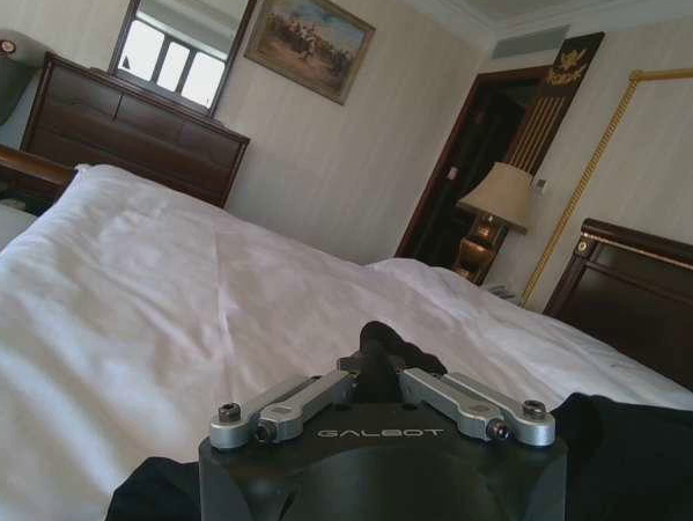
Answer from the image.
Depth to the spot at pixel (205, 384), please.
About 0.5 m
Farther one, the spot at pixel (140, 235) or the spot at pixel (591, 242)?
The spot at pixel (591, 242)
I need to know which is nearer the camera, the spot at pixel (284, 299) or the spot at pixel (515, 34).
The spot at pixel (284, 299)
